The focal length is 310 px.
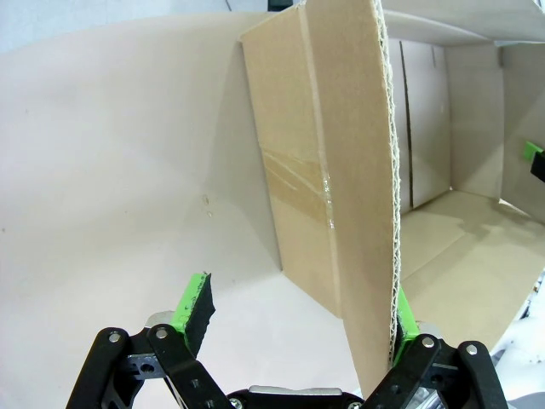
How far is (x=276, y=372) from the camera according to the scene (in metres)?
0.380

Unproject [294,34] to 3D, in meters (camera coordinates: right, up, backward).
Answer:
(0.013, 0.103, -0.162)

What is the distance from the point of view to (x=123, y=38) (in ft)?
0.687

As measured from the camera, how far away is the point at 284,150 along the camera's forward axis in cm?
23.7

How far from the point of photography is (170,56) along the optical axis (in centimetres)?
23.3

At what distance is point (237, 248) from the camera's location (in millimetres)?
308

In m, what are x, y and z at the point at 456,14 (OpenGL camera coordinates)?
(0.161, 0.172, -0.198)

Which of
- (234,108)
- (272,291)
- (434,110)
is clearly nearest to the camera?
(234,108)

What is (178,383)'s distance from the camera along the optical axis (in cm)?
7.1

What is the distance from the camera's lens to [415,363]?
0.261 ft

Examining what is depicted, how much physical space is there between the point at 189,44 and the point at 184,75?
0.094 feet

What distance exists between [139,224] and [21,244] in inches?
4.49

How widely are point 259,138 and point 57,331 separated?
276 mm

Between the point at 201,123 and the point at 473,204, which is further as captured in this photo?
the point at 473,204

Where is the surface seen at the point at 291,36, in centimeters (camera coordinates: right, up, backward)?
(1.1, 10.3, -16.5)

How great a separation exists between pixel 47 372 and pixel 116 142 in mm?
252

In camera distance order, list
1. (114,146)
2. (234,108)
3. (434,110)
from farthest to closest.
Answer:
(434,110) > (234,108) > (114,146)

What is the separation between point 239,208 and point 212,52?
15.0cm

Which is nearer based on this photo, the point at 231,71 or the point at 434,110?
the point at 231,71

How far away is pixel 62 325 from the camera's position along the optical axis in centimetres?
23.4

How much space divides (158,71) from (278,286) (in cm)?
25.6

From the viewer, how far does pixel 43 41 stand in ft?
0.575
